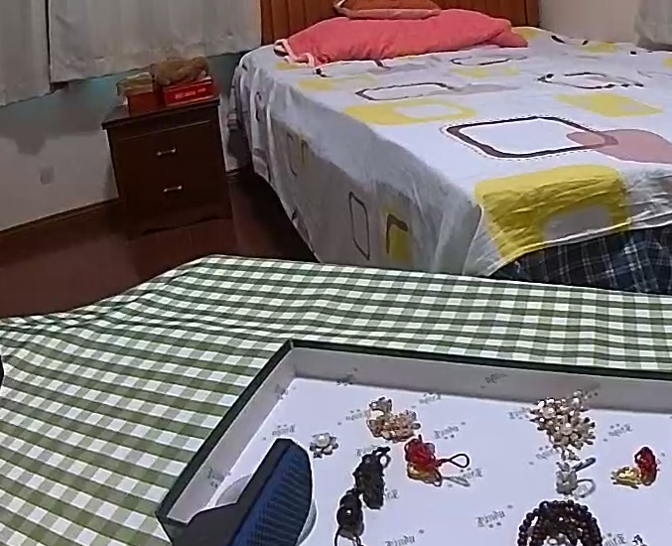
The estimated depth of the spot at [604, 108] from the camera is 1.093 meters.
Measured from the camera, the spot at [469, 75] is 1.574 meters away.
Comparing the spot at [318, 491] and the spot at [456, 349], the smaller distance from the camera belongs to the spot at [318, 491].
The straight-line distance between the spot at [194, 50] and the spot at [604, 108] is 1.870 meters.
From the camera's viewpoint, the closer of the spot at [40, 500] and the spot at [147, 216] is the spot at [40, 500].
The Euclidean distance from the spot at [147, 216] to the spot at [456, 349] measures 2.048 meters.
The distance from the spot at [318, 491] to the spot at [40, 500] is 0.234 meters.
